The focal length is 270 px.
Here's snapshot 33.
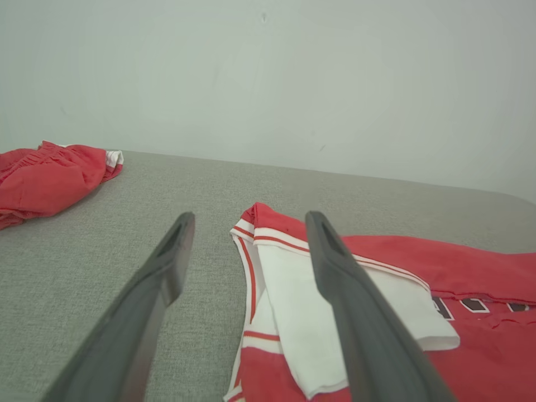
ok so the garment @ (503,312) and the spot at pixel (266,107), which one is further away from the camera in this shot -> the spot at pixel (266,107)
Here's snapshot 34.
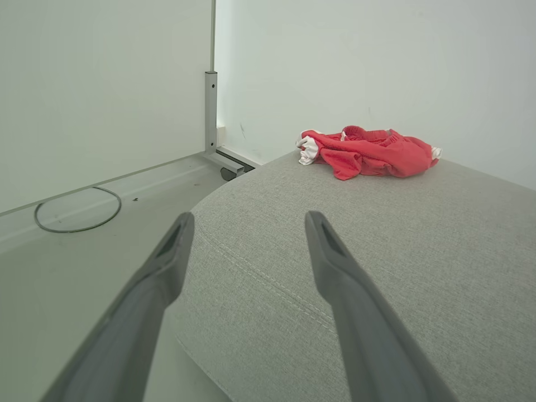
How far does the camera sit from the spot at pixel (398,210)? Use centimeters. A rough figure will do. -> 35 cm
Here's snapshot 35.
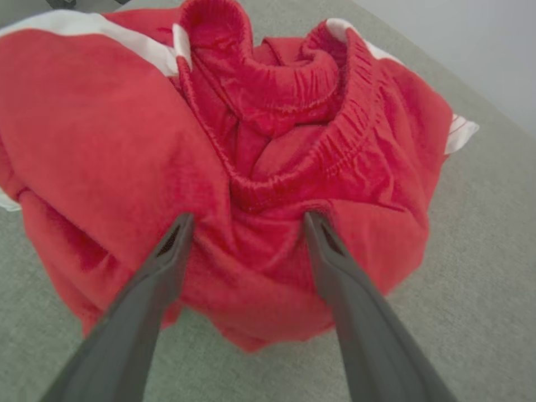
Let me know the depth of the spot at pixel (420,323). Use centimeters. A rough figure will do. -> 15 cm
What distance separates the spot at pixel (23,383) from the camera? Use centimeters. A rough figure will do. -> 10 cm
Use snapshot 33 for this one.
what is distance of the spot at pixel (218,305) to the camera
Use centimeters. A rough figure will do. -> 21 cm
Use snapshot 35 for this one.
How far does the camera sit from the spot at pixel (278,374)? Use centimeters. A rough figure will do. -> 12 cm
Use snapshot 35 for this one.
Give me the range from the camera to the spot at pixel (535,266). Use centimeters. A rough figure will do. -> 20 cm
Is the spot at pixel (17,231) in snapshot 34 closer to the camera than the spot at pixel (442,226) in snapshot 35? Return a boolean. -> false
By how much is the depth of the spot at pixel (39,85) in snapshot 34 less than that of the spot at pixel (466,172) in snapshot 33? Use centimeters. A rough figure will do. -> 18 cm
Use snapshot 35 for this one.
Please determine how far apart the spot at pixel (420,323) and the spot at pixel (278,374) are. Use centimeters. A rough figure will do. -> 9 cm
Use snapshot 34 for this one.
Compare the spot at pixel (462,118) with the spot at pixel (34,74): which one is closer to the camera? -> the spot at pixel (34,74)
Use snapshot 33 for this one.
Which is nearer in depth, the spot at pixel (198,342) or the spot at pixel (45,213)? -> the spot at pixel (198,342)
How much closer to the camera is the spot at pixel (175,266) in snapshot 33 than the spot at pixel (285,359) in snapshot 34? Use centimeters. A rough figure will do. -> 18 cm
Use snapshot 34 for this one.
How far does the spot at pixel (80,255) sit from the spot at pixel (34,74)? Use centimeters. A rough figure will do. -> 43 cm
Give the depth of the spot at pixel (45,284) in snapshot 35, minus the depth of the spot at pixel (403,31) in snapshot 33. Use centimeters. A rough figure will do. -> -47 cm
